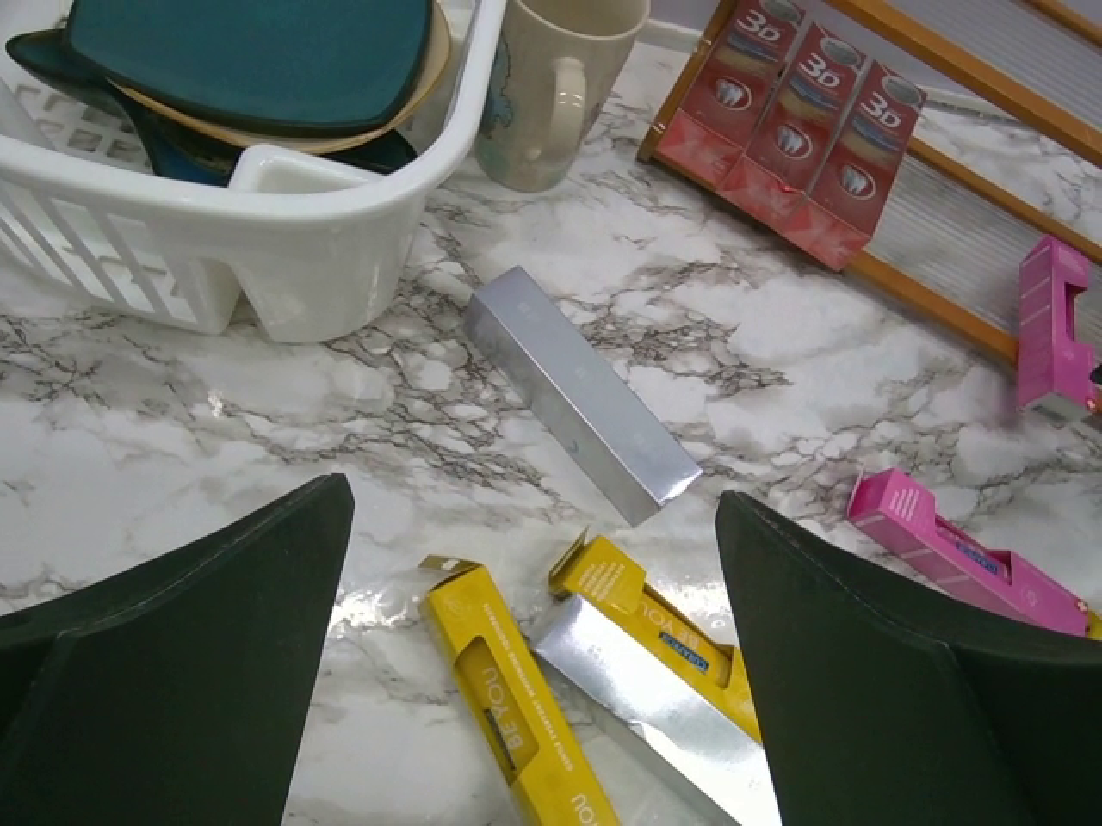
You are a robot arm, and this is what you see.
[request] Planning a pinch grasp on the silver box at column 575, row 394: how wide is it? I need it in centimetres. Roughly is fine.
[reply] 5 centimetres
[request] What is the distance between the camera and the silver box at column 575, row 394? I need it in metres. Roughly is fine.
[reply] 0.39 metres
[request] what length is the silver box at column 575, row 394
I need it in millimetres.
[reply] 165 millimetres
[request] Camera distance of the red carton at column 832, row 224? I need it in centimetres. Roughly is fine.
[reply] 48 centimetres
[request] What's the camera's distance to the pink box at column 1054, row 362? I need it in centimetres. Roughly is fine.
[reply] 49 centimetres
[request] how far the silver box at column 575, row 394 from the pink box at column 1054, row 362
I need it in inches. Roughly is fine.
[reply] 14 inches
